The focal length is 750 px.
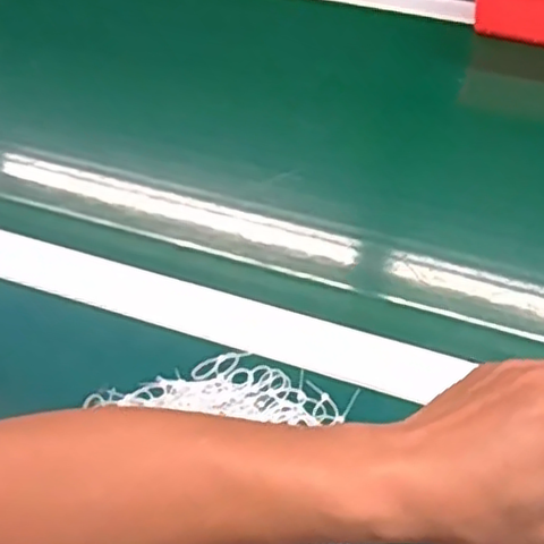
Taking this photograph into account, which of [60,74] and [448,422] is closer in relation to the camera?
[448,422]

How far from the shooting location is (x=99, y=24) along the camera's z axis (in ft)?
2.897

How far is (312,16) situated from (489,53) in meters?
0.208

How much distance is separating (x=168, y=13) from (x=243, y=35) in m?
0.085

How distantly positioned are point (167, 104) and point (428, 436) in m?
0.689

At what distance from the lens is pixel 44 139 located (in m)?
0.931

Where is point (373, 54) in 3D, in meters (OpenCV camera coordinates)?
(0.112, -0.237, 0.822)

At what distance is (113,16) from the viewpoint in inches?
34.57

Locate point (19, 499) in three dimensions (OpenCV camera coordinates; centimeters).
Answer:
(-10.1, 9.2, 31.0)

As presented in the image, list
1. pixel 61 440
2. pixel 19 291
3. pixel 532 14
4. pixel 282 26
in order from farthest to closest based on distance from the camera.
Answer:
pixel 282 26 > pixel 532 14 > pixel 19 291 > pixel 61 440

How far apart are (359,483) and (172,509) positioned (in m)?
0.076

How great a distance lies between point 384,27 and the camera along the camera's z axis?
0.797 meters

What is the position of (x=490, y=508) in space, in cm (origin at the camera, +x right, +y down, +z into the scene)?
(8.7, 9.4, 28.6)

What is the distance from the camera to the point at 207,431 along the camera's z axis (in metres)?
0.328

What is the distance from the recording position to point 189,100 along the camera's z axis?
91.2cm

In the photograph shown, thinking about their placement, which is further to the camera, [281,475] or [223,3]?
[223,3]

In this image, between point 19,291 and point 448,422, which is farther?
point 19,291

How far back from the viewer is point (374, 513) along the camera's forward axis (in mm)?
299

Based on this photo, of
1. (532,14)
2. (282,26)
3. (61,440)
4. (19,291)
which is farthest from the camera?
(282,26)

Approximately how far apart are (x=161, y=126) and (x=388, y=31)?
0.976ft

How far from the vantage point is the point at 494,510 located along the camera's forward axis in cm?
28.5

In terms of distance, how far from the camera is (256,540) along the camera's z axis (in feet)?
1.004

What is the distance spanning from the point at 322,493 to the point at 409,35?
0.600 metres
